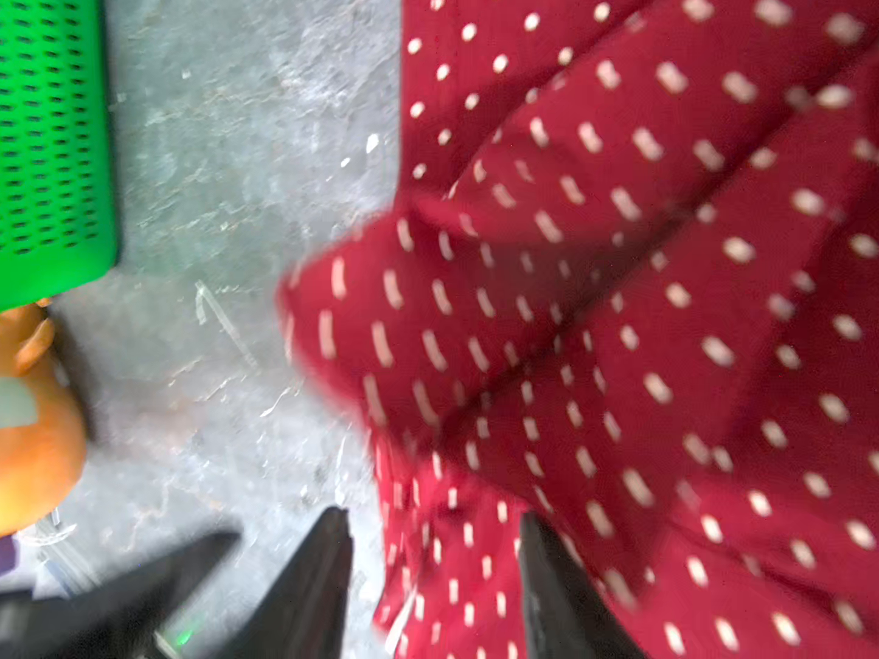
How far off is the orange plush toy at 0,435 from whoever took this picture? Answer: 0.311m
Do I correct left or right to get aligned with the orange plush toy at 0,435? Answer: Left
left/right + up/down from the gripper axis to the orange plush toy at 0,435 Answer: Left 0.334m and down 0.140m
